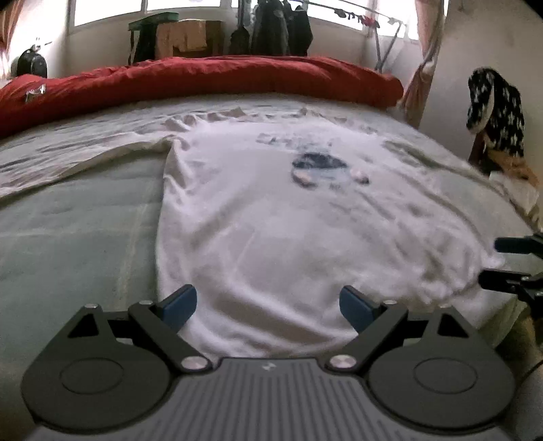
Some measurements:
What's the depth of the surface at x=259, y=339 in this frame?
A: 13.8 cm
B: 8.3 cm
=> A: 13.8 cm
How far is the surface at x=166, y=53 from me, looking through this camera?
A: 63.9 cm
B: 132.5 cm
=> B: 132.5 cm
What's the distance to the surface at x=132, y=97 from the camera position?
A: 57.2 cm
B: 110.2 cm
=> A: 57.2 cm
Tell me if the surface at x=422, y=383 is beyond 3 cm from the camera.
A: No
B: Yes
=> B: Yes
What's the camera-distance offset of the surface at x=178, y=74 beyond the surface at x=309, y=271?
A: 18.4 cm
B: 12.3 cm
C: 27.5 cm
D: 41.1 cm
=> D: 41.1 cm
How far away from the viewer does the surface at x=149, y=251 sit?
A: 8.6 cm
B: 18.1 cm
=> B: 18.1 cm
